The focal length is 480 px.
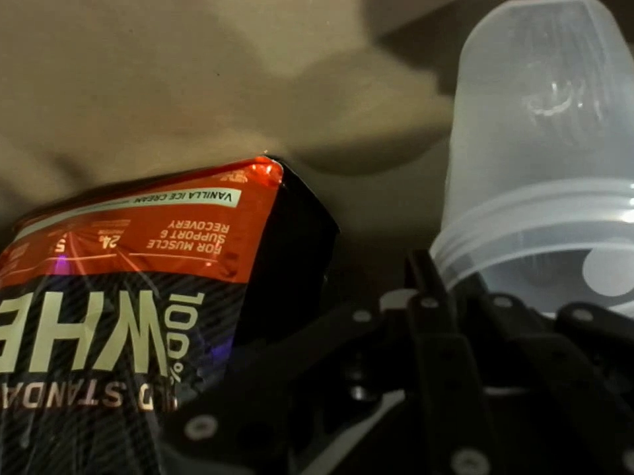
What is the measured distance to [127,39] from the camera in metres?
0.278

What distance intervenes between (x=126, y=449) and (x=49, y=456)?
52 mm

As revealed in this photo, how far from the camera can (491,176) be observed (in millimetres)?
159

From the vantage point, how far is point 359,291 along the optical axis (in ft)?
1.713

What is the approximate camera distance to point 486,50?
20.7cm

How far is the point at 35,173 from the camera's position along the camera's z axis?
0.403 m

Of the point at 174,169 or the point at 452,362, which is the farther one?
the point at 174,169

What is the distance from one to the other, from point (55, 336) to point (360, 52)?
0.876 feet

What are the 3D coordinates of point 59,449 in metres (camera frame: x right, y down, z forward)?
(-0.154, 0.128, 0.304)

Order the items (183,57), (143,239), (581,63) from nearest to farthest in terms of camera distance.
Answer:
(581,63), (183,57), (143,239)

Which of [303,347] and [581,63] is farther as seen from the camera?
[581,63]

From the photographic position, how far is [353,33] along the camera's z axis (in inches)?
10.05

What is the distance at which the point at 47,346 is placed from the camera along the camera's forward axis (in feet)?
1.090

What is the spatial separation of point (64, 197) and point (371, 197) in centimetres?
26.1

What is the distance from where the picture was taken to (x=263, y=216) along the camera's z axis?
0.333 metres

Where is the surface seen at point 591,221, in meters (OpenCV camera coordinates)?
(0.076, -0.004, 0.129)

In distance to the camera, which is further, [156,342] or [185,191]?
[185,191]

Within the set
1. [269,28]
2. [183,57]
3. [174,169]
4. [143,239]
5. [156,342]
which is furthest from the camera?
[174,169]

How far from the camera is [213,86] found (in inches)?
11.81

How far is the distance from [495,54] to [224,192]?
0.204m

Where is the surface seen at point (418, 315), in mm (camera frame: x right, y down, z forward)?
(26, 20, 122)

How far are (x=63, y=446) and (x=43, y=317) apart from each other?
0.282 ft

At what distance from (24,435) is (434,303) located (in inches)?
11.85
